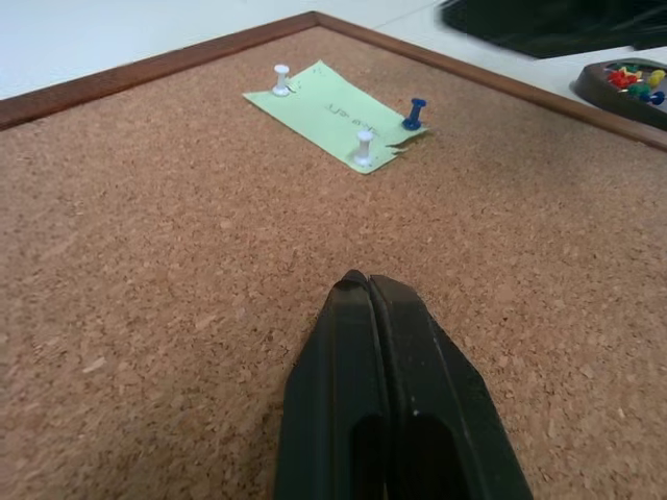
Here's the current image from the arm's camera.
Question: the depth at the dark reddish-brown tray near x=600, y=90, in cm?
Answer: 25.7 cm

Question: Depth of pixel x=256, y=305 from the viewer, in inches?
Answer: 4.2 in

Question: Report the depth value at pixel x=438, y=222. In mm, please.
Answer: 139 mm

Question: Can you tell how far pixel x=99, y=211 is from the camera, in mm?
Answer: 125 mm

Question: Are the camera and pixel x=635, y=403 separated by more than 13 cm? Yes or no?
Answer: no

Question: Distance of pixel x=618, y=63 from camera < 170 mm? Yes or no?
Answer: no

